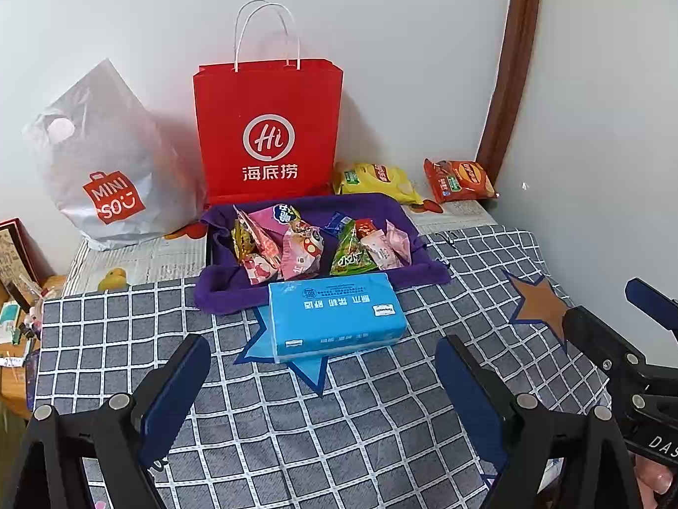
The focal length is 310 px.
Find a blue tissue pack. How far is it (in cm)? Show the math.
Pixel: (336, 314)
Edges: (272, 322), (401, 310)
Span in the image = sqrt((401 - 272)^2 + (322 - 310)^2) = 130 px
Physical span ≈ 15.2 cm
Depth = focal length * physical span / span in the image = 310 * 15.2 / 130 = 36.2 cm
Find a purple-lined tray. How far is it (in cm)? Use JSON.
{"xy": [224, 297], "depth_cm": 37.4}
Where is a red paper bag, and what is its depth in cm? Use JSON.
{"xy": [269, 127], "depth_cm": 45.1}
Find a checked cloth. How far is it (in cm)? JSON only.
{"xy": [378, 431], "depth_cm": 28.5}
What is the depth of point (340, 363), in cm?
35.6
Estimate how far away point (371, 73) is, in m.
0.54
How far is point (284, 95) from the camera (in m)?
0.42
